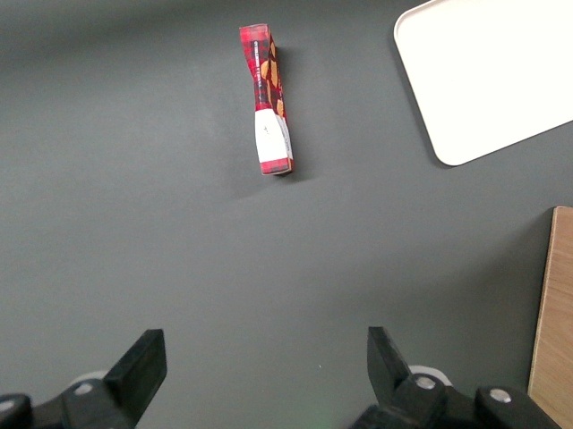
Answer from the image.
<question>Tell me the distance from the viewpoint to the tray at column 488, row 76. Report lengths in centimetres. Format: JSON</question>
<answer>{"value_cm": 56.5}</answer>
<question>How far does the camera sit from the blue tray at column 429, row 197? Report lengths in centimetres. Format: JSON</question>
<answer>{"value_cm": null}</answer>
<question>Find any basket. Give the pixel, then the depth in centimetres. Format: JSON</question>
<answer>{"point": null, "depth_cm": null}</answer>
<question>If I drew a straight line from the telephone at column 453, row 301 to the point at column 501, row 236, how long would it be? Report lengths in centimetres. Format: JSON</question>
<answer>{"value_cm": null}</answer>
